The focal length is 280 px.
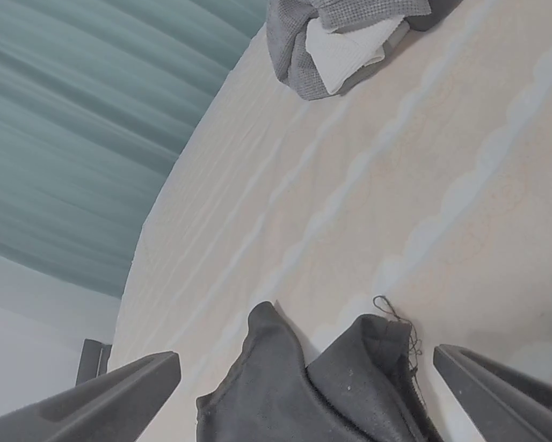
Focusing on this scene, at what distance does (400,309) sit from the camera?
128 mm

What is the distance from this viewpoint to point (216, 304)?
309 mm

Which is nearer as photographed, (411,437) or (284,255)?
(411,437)

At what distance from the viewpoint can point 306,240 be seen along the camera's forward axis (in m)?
0.214

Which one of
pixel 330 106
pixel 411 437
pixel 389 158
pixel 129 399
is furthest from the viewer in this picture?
pixel 330 106

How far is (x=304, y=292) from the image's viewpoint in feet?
0.630

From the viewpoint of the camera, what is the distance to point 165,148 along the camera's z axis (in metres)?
1.596

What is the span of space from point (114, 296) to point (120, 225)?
942mm

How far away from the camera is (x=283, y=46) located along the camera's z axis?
0.296 m

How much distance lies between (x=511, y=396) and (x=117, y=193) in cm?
204.4

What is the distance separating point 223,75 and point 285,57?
123.5cm

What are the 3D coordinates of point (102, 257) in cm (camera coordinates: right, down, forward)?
(-143.1, 30.1, 209.5)

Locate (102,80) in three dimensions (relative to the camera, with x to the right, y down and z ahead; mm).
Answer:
(-955, -750, 1284)

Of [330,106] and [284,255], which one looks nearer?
[284,255]

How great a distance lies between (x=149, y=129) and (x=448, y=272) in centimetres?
170.5

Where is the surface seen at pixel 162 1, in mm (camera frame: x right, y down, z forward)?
(-573, -1052, 1089)

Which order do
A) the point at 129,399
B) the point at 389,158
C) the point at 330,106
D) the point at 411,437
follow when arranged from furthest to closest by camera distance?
the point at 330,106 → the point at 389,158 → the point at 411,437 → the point at 129,399

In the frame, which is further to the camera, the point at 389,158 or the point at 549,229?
the point at 389,158

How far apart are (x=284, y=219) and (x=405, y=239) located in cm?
12.8

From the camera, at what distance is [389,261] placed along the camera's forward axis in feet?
0.471

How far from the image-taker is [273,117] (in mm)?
386

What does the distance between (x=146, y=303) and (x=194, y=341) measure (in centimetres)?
42.4

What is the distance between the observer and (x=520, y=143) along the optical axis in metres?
0.100
